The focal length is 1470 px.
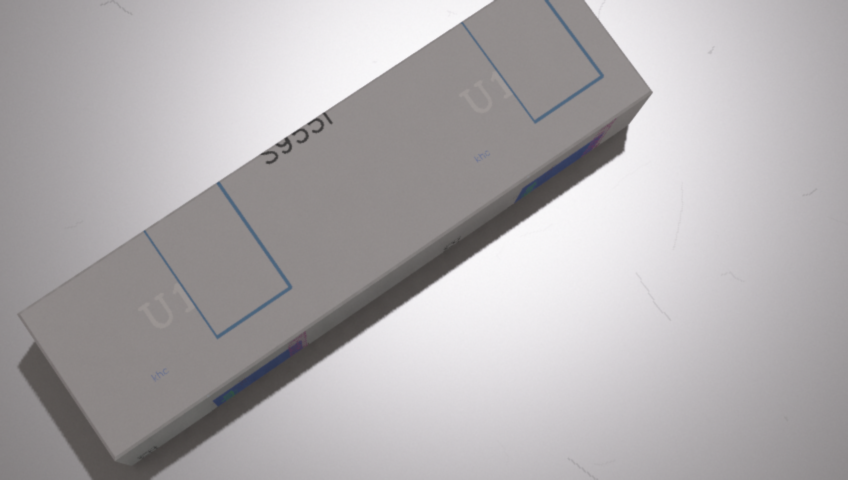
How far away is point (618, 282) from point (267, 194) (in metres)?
0.12

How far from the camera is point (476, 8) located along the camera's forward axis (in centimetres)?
47.0

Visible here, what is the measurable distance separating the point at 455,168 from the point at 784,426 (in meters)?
0.13

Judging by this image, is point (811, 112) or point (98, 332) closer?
point (98, 332)

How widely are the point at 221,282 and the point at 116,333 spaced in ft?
0.10

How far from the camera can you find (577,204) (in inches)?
18.09

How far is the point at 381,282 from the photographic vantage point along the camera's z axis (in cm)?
42.3

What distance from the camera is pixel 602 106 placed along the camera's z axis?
1.404 ft

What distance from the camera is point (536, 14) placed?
432 mm

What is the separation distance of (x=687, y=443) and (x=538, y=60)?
12.5cm

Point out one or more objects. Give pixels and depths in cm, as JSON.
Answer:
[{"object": "box", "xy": [331, 218], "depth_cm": 41.6}]

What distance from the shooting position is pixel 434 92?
1.396ft

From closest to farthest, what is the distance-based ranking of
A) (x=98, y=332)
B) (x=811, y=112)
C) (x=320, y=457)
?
(x=98, y=332) → (x=320, y=457) → (x=811, y=112)

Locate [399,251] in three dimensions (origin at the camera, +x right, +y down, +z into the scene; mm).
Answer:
(-7, 3, 416)

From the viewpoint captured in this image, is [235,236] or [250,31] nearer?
[235,236]

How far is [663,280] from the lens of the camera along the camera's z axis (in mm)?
457

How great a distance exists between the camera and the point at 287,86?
0.46m

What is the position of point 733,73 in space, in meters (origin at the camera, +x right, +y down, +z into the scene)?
(0.099, -0.053, 0.471)
